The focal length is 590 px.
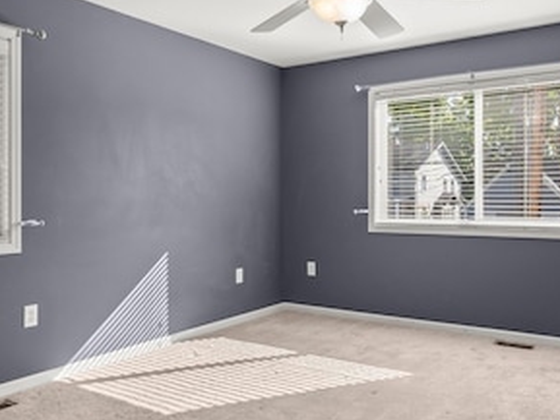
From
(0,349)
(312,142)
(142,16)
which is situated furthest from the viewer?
(312,142)

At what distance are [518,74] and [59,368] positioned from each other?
12.2 feet

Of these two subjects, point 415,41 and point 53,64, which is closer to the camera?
point 53,64

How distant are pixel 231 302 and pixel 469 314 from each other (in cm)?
194

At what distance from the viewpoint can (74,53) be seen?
12.3ft

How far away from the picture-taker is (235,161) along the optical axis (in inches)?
200

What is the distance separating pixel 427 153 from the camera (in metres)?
4.85

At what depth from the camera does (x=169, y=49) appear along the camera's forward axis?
4406mm

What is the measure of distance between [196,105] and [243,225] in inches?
44.4

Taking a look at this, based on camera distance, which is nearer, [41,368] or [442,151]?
[41,368]

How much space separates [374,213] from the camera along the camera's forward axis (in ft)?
16.7

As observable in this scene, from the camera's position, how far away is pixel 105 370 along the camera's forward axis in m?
3.86

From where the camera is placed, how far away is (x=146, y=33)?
4.21 m

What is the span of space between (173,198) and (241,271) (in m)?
1.02

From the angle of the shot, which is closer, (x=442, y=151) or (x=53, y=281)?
(x=53, y=281)

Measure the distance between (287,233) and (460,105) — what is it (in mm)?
1966

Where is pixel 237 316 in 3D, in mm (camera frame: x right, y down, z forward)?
(-353, 901, 5117)

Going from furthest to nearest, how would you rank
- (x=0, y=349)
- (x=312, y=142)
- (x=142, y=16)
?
(x=312, y=142) > (x=142, y=16) > (x=0, y=349)

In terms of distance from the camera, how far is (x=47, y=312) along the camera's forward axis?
363 cm

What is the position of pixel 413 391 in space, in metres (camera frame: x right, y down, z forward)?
(0.75, 1.01, 3.31)

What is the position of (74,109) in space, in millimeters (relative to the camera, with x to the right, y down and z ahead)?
(-1274, -633, 3754)

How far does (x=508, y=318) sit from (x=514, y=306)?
0.10 meters

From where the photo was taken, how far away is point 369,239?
512 cm
